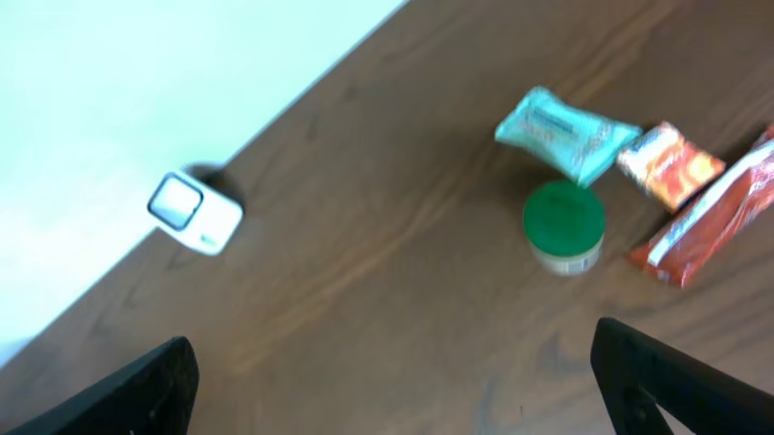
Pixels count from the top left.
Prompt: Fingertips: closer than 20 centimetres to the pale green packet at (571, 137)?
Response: No

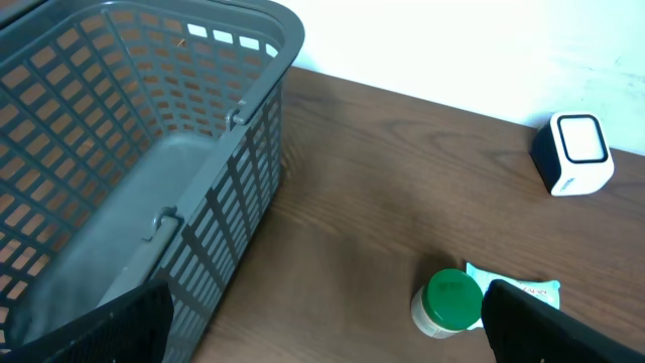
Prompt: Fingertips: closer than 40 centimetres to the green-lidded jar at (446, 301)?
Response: Yes

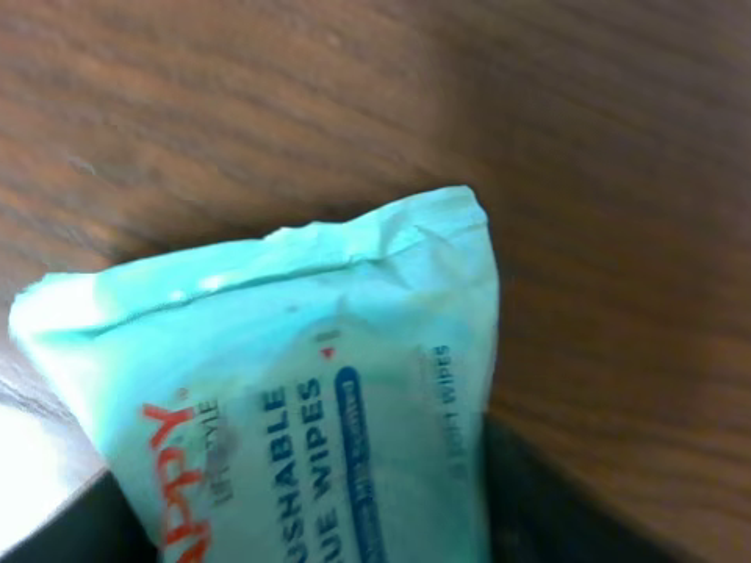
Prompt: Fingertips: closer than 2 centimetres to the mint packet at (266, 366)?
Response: No

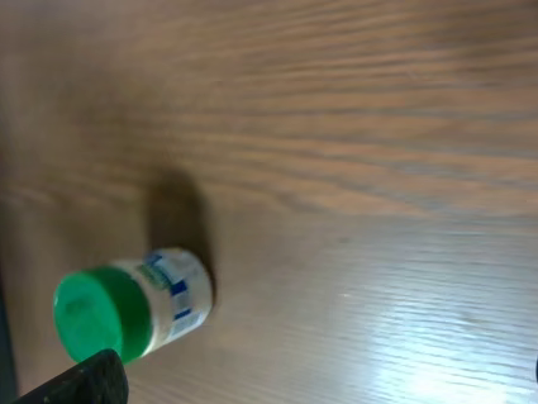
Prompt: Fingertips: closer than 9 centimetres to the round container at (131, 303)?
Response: No

